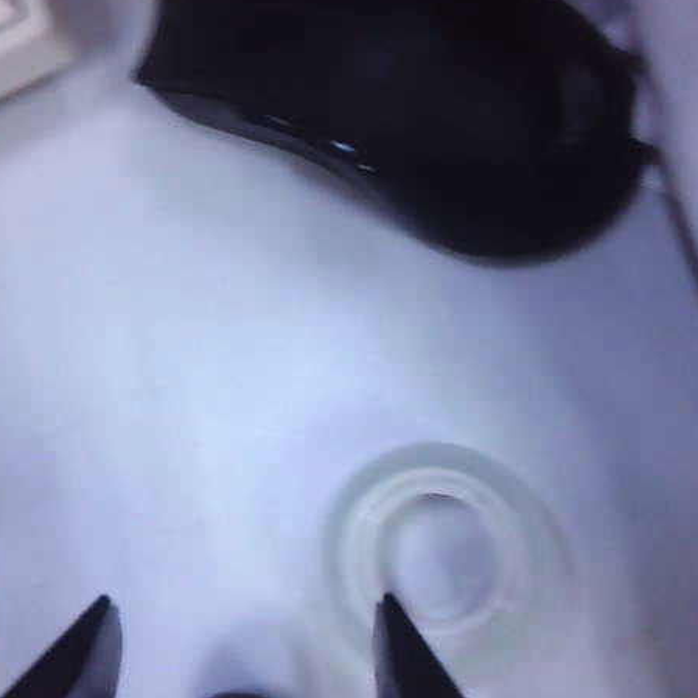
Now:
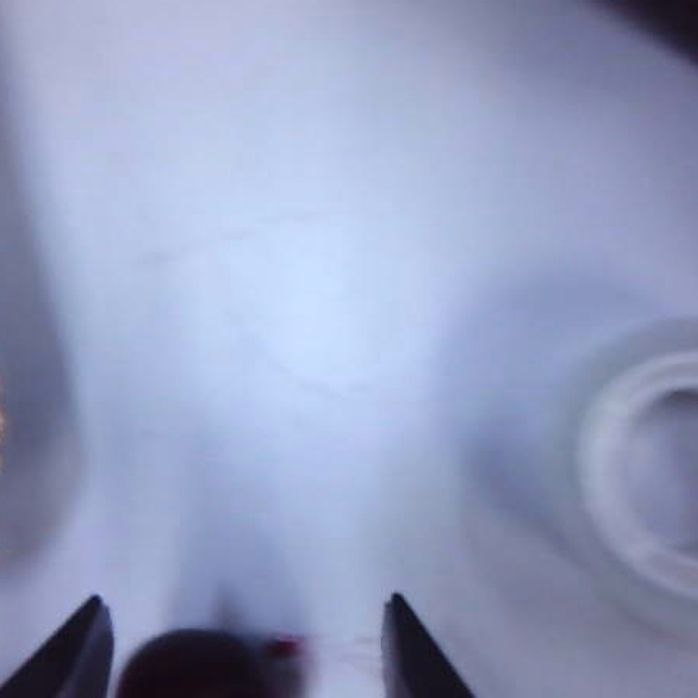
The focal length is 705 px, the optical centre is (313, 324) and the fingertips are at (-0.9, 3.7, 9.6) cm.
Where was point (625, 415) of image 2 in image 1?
[376, 520]
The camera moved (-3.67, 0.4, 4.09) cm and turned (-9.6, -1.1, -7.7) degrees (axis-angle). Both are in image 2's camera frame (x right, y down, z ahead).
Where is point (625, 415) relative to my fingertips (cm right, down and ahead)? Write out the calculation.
Match in image 1: (376, 520)
Lens distortion: small
With the camera's turn undone = (376, 520) rotated by (9.6, 1.1, 7.7) degrees = (369, 405)
Shift in x = 369 - 625 = -256 px
Pixels from centre = 369 - 313 = 56 px
Depth = (focal length · move right - pixels from centre · move ahead) / shift = (705 · (-3.67) - 56 · 4.09) / (-256) = (-2587.35 - 229.04) / (-256) = -2816.39 / (-256) = 11.0 cm
Right of the camera = (x - centre x) · depth / focal length = (625 - 313) · 11.0 / 705 = 4.9 cm
Down from the camera = (y - centre y) · depth / focal length = (415 - 324) · 11.0 / 705 = 1.4 cm
From the fingertips = (right, down, depth) - fingertips = (4.9, 1.4, 11.0) - (-0.9, 3.7, 9.6) = (5.8, -2.3, 1.4) cm
Would closing now pinch that exact spot? no
